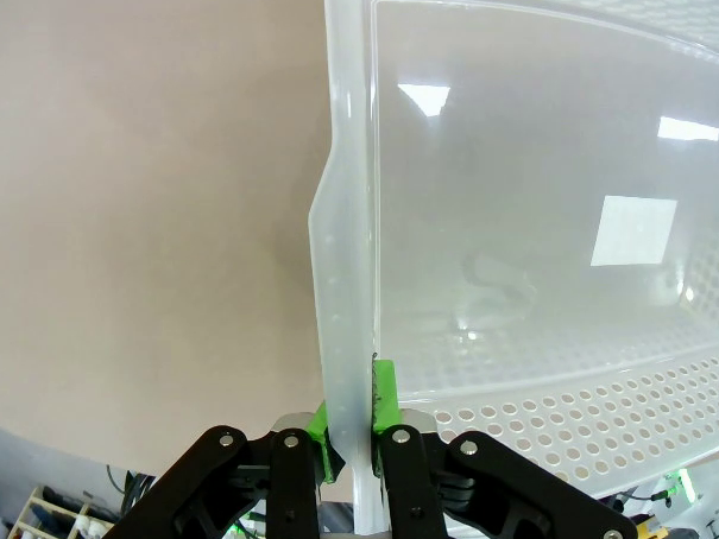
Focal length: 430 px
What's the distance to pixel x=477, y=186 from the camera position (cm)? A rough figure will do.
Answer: 18 centimetres, roughly.
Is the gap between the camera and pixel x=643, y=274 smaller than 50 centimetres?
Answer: Yes.
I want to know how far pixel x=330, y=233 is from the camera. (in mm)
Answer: 95 millimetres, roughly.
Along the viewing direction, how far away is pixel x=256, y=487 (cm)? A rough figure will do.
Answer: Maybe 10 centimetres.
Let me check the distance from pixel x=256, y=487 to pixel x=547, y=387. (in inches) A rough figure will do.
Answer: I get 7 inches.
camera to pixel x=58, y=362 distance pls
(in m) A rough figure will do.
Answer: That's 0.26 metres.
